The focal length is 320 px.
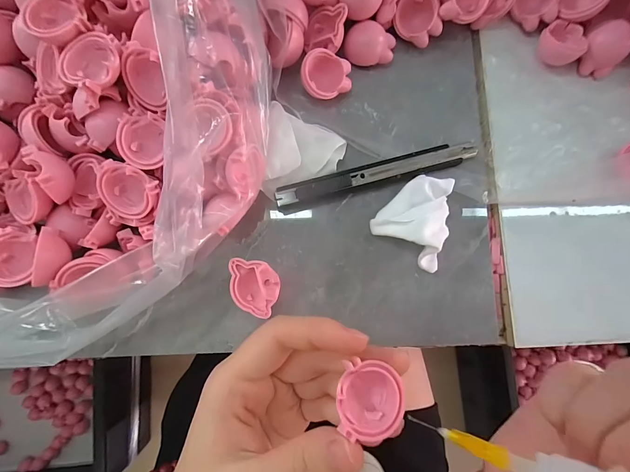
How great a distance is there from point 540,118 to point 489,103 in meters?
0.037

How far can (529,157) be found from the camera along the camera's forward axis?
0.215m

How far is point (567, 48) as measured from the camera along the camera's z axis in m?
0.209

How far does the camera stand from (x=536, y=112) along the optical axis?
0.717 feet

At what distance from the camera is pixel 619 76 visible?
223mm

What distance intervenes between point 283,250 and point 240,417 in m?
0.096

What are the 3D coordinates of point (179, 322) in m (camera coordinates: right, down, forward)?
(-0.084, 0.054, 0.195)

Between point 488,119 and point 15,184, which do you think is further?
point 488,119

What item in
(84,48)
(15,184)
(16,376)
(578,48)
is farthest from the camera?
(16,376)

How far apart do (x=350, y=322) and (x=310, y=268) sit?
42 millimetres

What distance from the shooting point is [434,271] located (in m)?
0.203

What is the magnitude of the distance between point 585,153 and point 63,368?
1.032 meters

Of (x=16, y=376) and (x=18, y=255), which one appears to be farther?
(x=16, y=376)

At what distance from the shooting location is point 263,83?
19.1cm

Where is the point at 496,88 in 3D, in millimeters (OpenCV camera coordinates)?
(127, -103, 220)

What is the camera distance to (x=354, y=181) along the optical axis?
0.662ft

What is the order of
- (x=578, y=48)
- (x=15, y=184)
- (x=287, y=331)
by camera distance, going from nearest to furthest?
(x=287, y=331)
(x=15, y=184)
(x=578, y=48)

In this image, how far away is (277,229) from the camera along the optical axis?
0.675 feet

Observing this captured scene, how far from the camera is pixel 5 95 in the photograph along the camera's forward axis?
0.191 meters

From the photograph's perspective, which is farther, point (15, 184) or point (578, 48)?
point (578, 48)

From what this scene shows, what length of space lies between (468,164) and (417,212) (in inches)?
2.10

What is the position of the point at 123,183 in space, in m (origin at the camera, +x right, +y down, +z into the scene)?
(-0.106, -0.029, 0.175)

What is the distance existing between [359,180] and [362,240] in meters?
0.038
